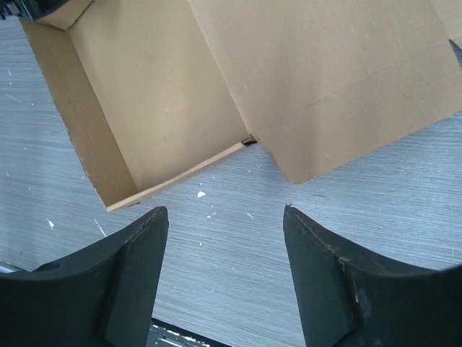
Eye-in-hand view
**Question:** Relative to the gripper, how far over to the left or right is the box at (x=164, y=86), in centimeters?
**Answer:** 7.2 centimeters to the left to line up with the box at (x=164, y=86).

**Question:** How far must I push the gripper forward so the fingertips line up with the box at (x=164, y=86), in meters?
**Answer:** Approximately 0.214 meters.

